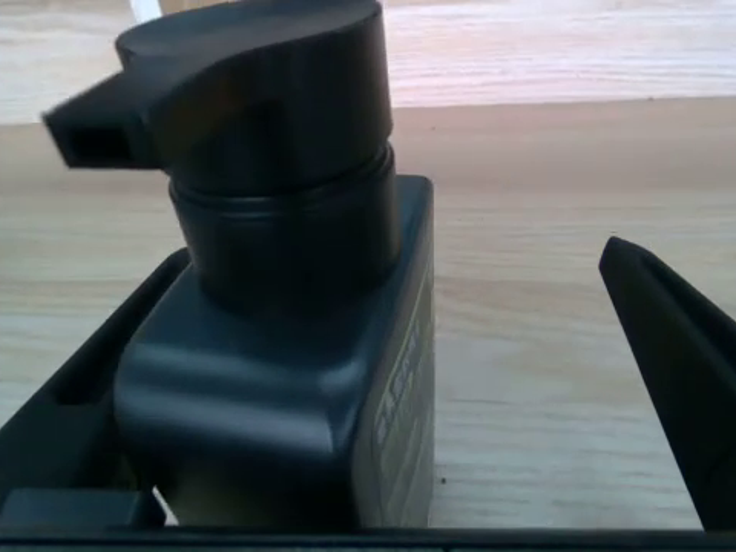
**Quick one: depth of the spot at [267, 361]? Give it in centimetres. Answer in JSON.**
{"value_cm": 6.3}

**Work out how far the spot at [525, 512] is from the camera's viewpoint. Give it in centimetres. Answer in JSON.**
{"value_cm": 14.2}

**How far off is the spot at [581, 71] from whoever took this picture? Give it in centimetres. Answer in JSON.**
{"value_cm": 36.6}

**Compare the depth of the spot at [71, 192] and the spot at [359, 259]; which is closer to the camera? Answer in JSON.**
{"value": "spot at [359, 259]"}

**Where along the depth axis is the spot at [560, 28], counting from the camera? Give it in centimetres. Answer in JSON.**
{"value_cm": 35.0}

**camera to the spot at [522, 108] distance pls
Give it in centimetres. Answer in JSON.**
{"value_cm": 37.4}

